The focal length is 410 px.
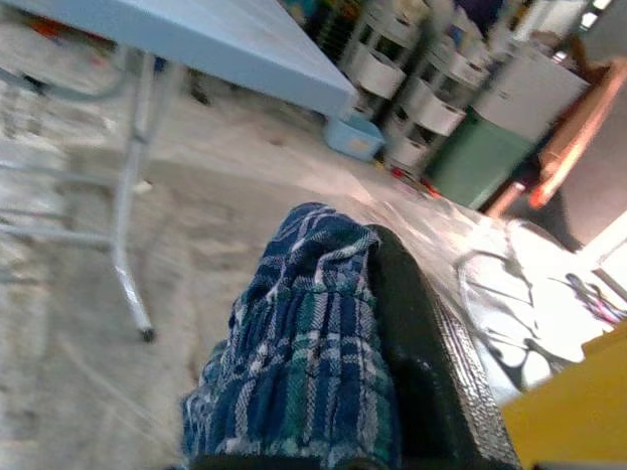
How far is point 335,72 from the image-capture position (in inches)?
22.51

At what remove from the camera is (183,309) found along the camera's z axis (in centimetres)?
101.0

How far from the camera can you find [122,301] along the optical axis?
95.0 cm

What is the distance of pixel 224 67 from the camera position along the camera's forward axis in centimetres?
46.4

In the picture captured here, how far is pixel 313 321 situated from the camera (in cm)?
6.9

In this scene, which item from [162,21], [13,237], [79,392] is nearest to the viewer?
[162,21]

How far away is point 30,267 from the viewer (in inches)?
35.98

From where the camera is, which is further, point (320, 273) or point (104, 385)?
point (104, 385)

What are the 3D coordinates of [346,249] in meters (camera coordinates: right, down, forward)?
(0.007, 0.003, 0.081)

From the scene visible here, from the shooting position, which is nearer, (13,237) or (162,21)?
(162,21)

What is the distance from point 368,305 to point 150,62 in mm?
898

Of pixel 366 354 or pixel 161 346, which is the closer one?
pixel 366 354

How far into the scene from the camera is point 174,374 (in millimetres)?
880

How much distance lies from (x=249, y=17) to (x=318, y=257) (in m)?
0.607

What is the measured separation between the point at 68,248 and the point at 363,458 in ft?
3.625

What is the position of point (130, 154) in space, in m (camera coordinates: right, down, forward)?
(-0.389, -0.171, 0.857)

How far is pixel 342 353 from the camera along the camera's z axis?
0.065 meters

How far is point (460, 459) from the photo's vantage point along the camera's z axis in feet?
0.229

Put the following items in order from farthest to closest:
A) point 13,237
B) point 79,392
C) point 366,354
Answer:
point 13,237, point 79,392, point 366,354

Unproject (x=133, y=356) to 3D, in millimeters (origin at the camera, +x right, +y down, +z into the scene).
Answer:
(-384, 260, 868)

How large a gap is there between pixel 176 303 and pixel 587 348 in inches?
33.34

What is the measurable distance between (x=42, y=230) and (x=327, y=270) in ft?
3.268

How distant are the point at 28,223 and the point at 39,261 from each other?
12.4cm
